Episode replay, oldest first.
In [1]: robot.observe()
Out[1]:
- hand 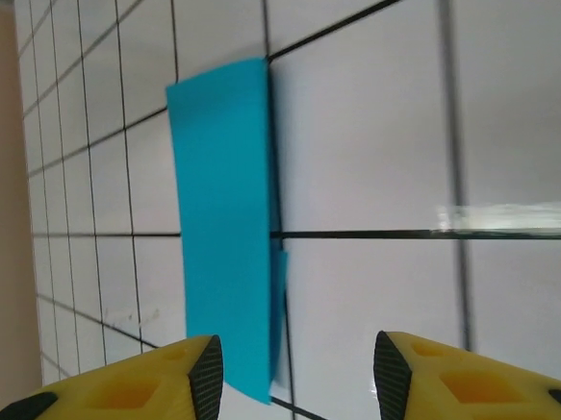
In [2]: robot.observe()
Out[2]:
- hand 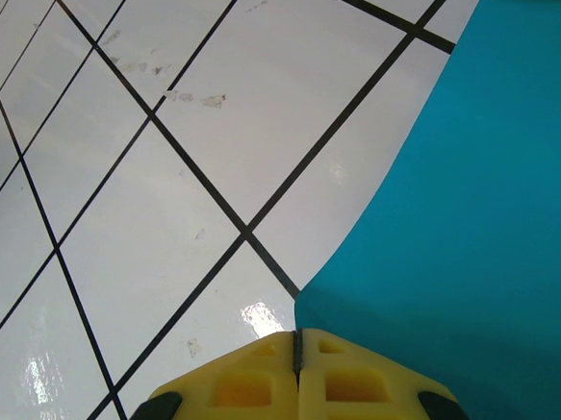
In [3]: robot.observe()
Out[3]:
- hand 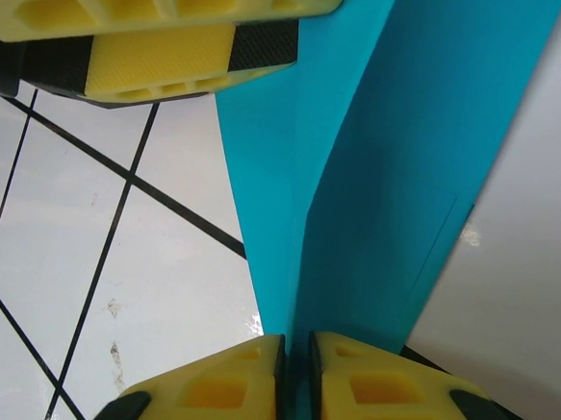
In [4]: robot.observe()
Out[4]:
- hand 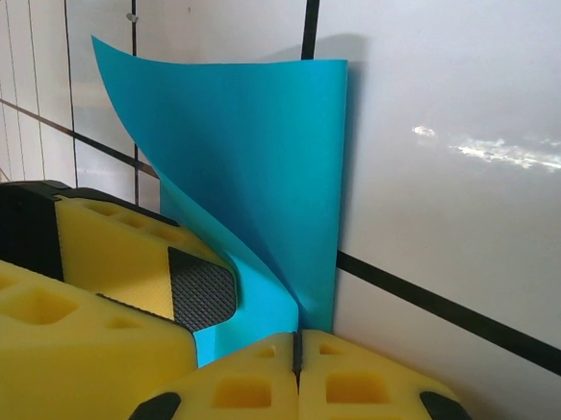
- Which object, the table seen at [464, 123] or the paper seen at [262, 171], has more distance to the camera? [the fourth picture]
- the paper
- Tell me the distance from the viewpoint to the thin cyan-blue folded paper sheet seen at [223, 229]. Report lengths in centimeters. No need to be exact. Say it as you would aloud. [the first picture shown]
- twenty-four centimetres
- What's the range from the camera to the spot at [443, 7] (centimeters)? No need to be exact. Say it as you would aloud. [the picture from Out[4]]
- six centimetres
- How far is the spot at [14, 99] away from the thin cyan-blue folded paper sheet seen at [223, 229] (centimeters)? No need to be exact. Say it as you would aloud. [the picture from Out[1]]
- sixty-four centimetres
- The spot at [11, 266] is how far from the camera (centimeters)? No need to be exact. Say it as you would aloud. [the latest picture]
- eight centimetres
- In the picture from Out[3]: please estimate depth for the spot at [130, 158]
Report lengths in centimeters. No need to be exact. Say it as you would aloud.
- fifteen centimetres
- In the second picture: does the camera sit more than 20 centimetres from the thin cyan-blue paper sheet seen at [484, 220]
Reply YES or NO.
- NO
